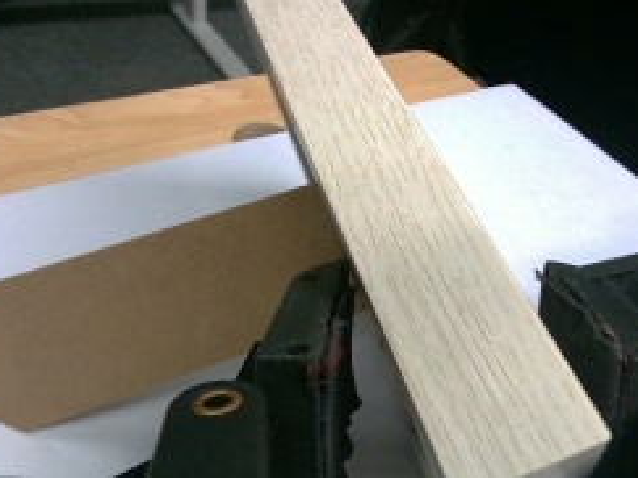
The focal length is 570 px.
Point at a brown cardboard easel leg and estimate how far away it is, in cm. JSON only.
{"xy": [59, 340], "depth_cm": 23.1}
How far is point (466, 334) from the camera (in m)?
0.079
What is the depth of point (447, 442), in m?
0.069
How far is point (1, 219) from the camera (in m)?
0.298
